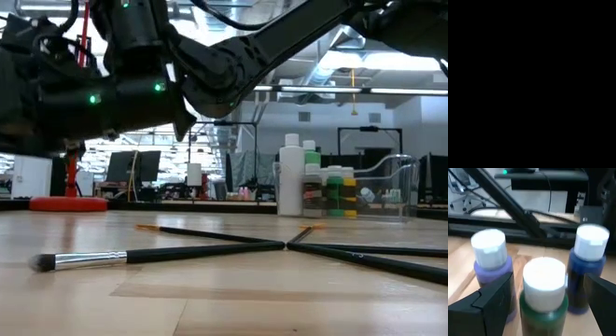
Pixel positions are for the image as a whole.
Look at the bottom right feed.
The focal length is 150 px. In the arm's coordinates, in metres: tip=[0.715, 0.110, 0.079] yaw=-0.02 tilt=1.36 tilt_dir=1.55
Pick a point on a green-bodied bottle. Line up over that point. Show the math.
Green-bodied bottle: pixel (544, 290)
Spot straight below the gripper: (550, 278)
Gap right in the picture ≈ -0.006 m
Gap up in the picture ≈ -0.023 m
Picture right, in the arm's axes = (cos(yaw), sin(yaw)) = (cos(-0.02), sin(-0.02)) = (1.000, -0.020)
Picture up, in the arm's axes = (-sin(yaw), cos(yaw)) = (0.020, 1.000)
Move = gap right × picture right + gap up × picture up = -0.006 × (1.000, -0.020) + (-0.023) × (0.020, 1.000) = (-0.006, -0.023) m
New position = tip + move = (0.715, 0.110) + (-0.006, -0.023) = (0.709, 0.087) m
Distance to move = √((-0.006)² + (-0.023)²) = 0.024 m
Lined up before the move (within 0.02 m)? 0.024 ≥ 0.02, so no
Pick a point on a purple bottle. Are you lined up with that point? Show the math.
Purple bottle: pixel (491, 263)
Spot straight below the gripper: (550, 278)
Gap right in the picture ≈ -0.045 m
Gap up in the picture ≈ 0.015 m
Picture right, in the arm's axes = (cos(yaw), sin(yaw)) = (cos(-0.02), sin(-0.02)) = (1.000, -0.020)
Picture up, in the arm's axes = (-sin(yaw), cos(yaw)) = (0.020, 1.000)
Move = gap right × picture right + gap up × picture up = -0.045 × (1.000, -0.020) + 0.015 × (0.020, 1.000) = (-0.045, 0.016) m
New position = tip + move = (0.715, 0.110) + (-0.045, 0.016) = (0.670, 0.126) m
Distance to move = √((-0.045)² + 0.016²) = 0.048 m
Lined up (within 0.02 m)? 0.048 ≥ 0.02, so no
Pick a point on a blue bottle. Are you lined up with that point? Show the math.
Blue bottle: pixel (587, 268)
Spot straight below the gripper: (550, 278)
Gap right in the picture ≈ 0.036 m
Gap up in the picture ≈ 0.025 m
Picture right, in the arm's axes = (cos(yaw), sin(yaw)) = (cos(-0.02), sin(-0.02)) = (1.000, -0.020)
Picture up, in the arm's axes = (-sin(yaw), cos(yaw)) = (0.020, 1.000)
Move = gap right × picture right + gap up × picture up = 0.036 × (1.000, -0.020) + 0.025 × (0.020, 1.000) = (0.036, 0.024) m
New position = tip + move = (0.715, 0.110) + (0.036, 0.024) = (0.751, 0.134) m
Distance to move = √(0.036² + 0.024²) = 0.043 m
Lined up (within 0.02 m)? 0.043 ≥ 0.02, so no
